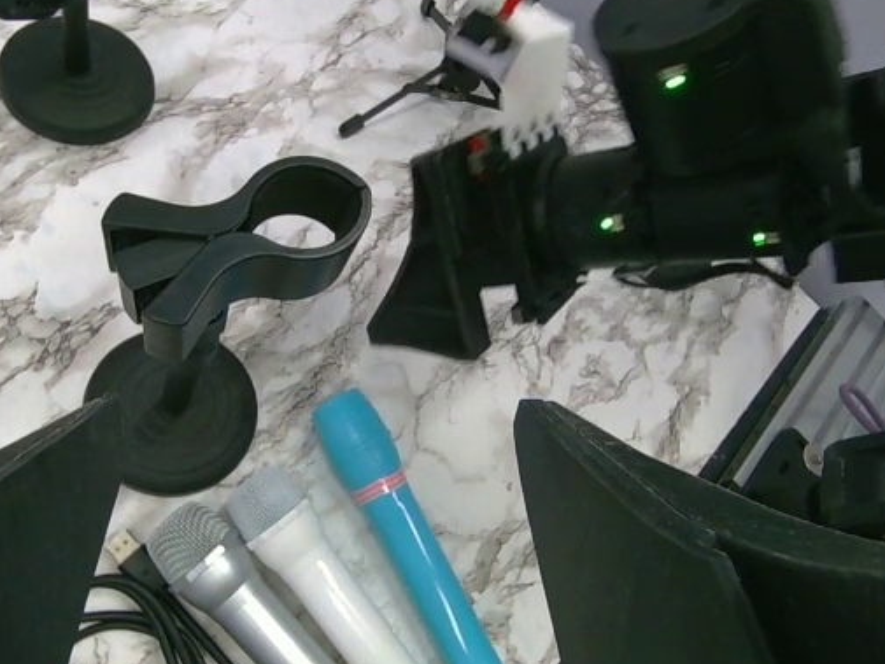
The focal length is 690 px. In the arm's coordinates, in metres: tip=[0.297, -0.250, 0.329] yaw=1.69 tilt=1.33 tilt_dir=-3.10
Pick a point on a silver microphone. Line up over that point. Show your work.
Silver microphone: pixel (200, 552)
Where the gripper would land: (195, 563)
Gap right in the picture ≈ 0.002 m
Gap up in the picture ≈ 0.006 m
Picture right, in the arm's axes = (cos(yaw), sin(yaw)) = (cos(1.69), sin(1.69)) = (-0.119, 0.993)
Picture up, in the arm's axes = (-sin(yaw), cos(yaw)) = (-0.993, -0.119)
Move = gap right × picture right + gap up × picture up = 0.002 × (-0.119, 0.993) + 0.006 × (-0.993, -0.119) = (-0.006, 0.001) m
Target = tip + move = (0.297, -0.250) + (-0.006, 0.001) = (0.291, -0.249) m
Length of the move = √((-0.006)² + 0.001²) = 0.006 m
Already lined up (within 0.02 m)? 0.006 < 0.02, so yes
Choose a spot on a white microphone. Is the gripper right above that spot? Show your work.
White microphone: pixel (270, 508)
Where the gripper would land: (195, 563)
Gap right in the picture ≈ 0.040 m
Gap up in the picture ≈ 0.032 m
Picture right, in the arm's axes = (cos(yaw), sin(yaw)) = (cos(1.69), sin(1.69)) = (-0.119, 0.993)
Picture up, in the arm's axes = (-sin(yaw), cos(yaw)) = (-0.993, -0.119)
Move = gap right × picture right + gap up × picture up = 0.040 × (-0.119, 0.993) + 0.032 × (-0.993, -0.119) = (-0.037, 0.036) m
Target = tip + move = (0.297, -0.250) + (-0.037, 0.036) = (0.260, -0.214) m
Length of the move = √((-0.037)² + 0.036²) = 0.052 m
Lined up (within 0.02 m)? 0.052 ≥ 0.02, so no
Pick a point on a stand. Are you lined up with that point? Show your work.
Stand: pixel (184, 263)
Where the gripper would land: (195, 563)
Gap right in the picture ≈ -0.031 m
Gap up in the picture ≈ 0.075 m
Picture right, in the arm's axes = (cos(yaw), sin(yaw)) = (cos(1.69), sin(1.69)) = (-0.119, 0.993)
Picture up, in the arm's axes = (-sin(yaw), cos(yaw)) = (-0.993, -0.119)
Move = gap right × picture right + gap up × picture up = -0.031 × (-0.119, 0.993) + 0.075 × (-0.993, -0.119) = (-0.071, -0.040) m
Target = tip + move = (0.297, -0.250) + (-0.071, -0.040) = (0.226, -0.290) m
Length of the move = √((-0.071)² + (-0.040)²) = 0.081 m
Lined up (within 0.02 m)? 0.081 ≥ 0.02, so no
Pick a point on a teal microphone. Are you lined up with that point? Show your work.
Teal microphone: pixel (356, 438)
Where the gripper would land: (195, 563)
Gap right in the picture ≈ 0.093 m
Gap up in the picture ≈ 0.079 m
Picture right, in the arm's axes = (cos(yaw), sin(yaw)) = (cos(1.69), sin(1.69)) = (-0.119, 0.993)
Picture up, in the arm's axes = (-sin(yaw), cos(yaw)) = (-0.993, -0.119)
Move = gap right × picture right + gap up × picture up = 0.093 × (-0.119, 0.993) + 0.079 × (-0.993, -0.119) = (-0.090, 0.083) m
Target = tip + move = (0.297, -0.250) + (-0.090, 0.083) = (0.207, -0.167) m
Length of the move = √((-0.090)² + 0.083²) = 0.122 m
Lined up (within 0.02 m)? 0.122 ≥ 0.02, so no
